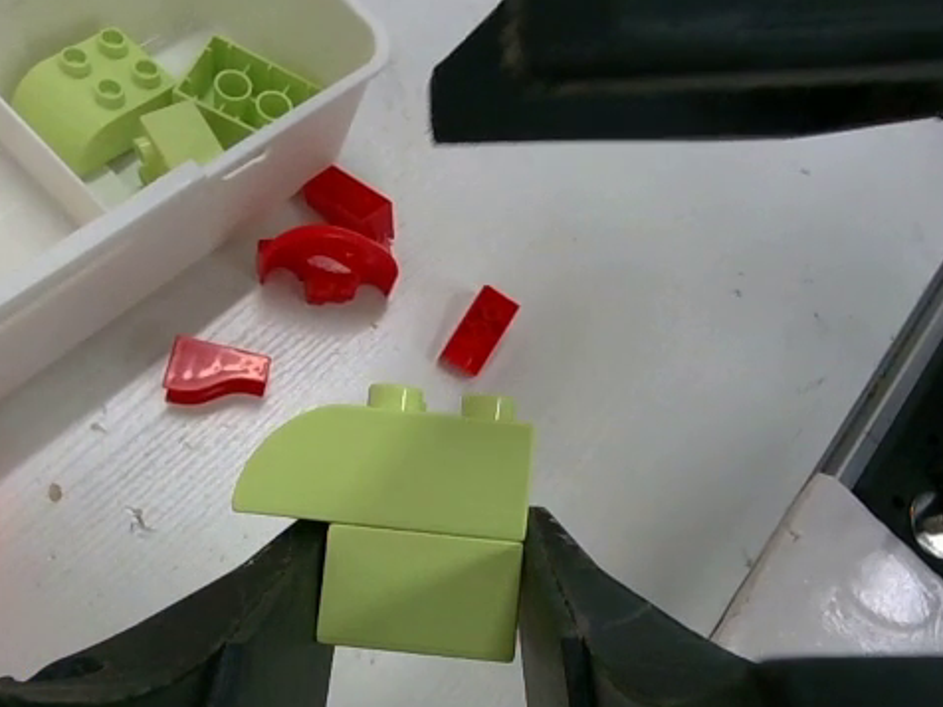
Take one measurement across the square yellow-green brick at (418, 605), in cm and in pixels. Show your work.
Physical size ≈ 2.0 cm
Endpoints: (414, 653), (426, 533)
Apparent size = √((426 − 414)² + (653 − 533)²) = 121 px
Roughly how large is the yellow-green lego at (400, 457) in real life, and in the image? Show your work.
Physical size ≈ 4.5 cm
Endpoints: (261, 443), (529, 471)
Apparent size = √((529 − 261)² + (471 − 443)²) = 269 px
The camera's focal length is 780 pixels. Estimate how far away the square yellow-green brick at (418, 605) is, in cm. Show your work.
Distance = focal length × physical size ÷ apparent size = 780 × 2.0 ÷ 121 = 12.9 cm
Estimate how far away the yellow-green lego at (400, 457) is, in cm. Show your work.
Distance = focal length × physical size ÷ apparent size = 780 × 4.5 ÷ 269 = 13.0 cm
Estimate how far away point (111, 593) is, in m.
0.24
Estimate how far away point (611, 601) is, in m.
0.10
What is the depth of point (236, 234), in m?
0.29
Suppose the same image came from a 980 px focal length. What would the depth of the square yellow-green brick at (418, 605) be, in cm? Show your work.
Distance = focal length × physical size ÷ apparent size = 980 × 2.0 ÷ 121 = 16.2 cm
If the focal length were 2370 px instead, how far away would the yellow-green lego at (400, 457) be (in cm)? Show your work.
Distance = focal length × physical size ÷ apparent size = 2370 × 4.5 ÷ 269 = 39.6 cm
